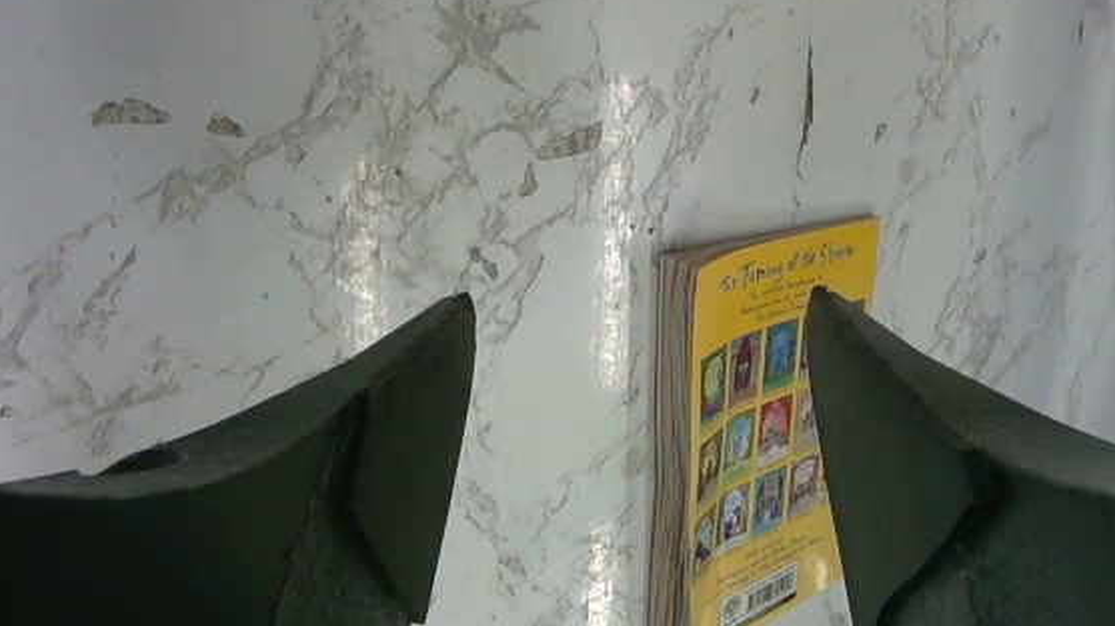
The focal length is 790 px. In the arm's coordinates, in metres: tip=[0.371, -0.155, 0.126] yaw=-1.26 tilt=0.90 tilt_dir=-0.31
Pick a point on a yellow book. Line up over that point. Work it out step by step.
Yellow book: at (741, 527)
Where the gripper would land: (421, 221)
Offset right in the image ~ 0.139 m
Offset up in the image ~ -0.159 m
Image right, in the arm's axes = (cos(yaw), sin(yaw)) = (cos(-1.26), sin(-1.26)) = (0.306, -0.952)
Image up, in the arm's axes = (-sin(yaw), cos(yaw)) = (0.952, 0.306)
Move = offset right * image right + offset up * image up = 0.139 * (0.306, -0.952) + (-0.159) * (0.952, 0.306) = (-0.109, -0.181) m
Goal = tip + move = (0.371, -0.155) + (-0.109, -0.181) = (0.262, -0.336) m
Distance to move = sqrt((-0.109)**2 + (-0.181)**2) = 0.211 m
Lined up before moving (within 0.02 m)? 0.211 >= 0.02, so no
